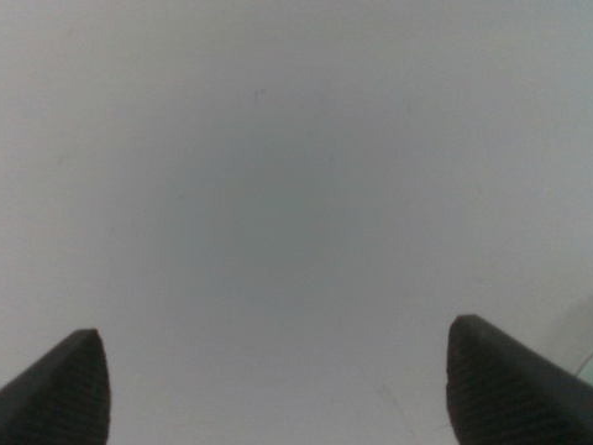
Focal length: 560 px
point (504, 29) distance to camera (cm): 47.8
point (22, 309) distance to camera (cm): 37.0
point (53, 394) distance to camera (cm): 9.0
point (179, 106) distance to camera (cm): 43.3
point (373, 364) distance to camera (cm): 37.3
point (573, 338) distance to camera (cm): 38.8
